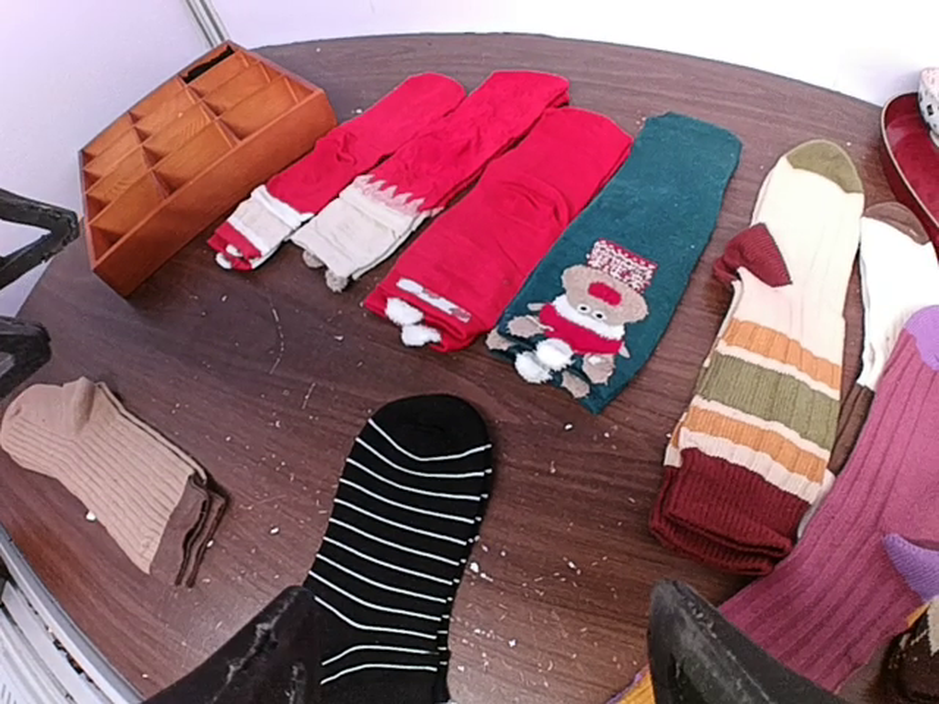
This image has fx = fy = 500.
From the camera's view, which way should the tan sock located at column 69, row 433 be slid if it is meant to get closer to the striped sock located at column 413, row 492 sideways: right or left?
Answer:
Right.
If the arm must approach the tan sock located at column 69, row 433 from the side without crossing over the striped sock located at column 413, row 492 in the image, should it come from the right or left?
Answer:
Left.
